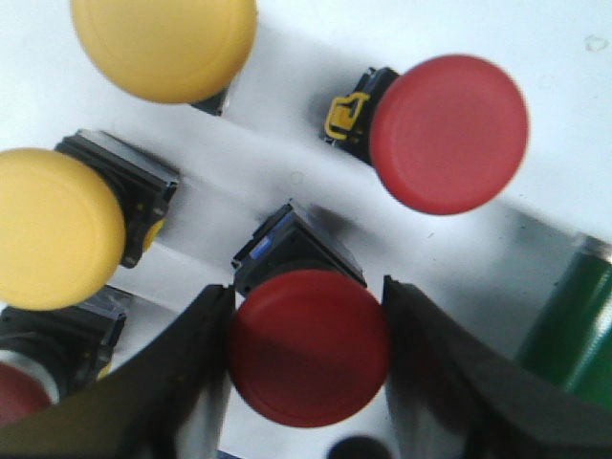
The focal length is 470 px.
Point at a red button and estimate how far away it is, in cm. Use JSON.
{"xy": [449, 131], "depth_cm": 11.1}
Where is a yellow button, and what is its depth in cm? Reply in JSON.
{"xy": [173, 52], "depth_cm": 10.1}
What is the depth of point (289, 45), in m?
0.175
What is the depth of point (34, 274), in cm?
10.8
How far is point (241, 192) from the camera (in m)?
0.185
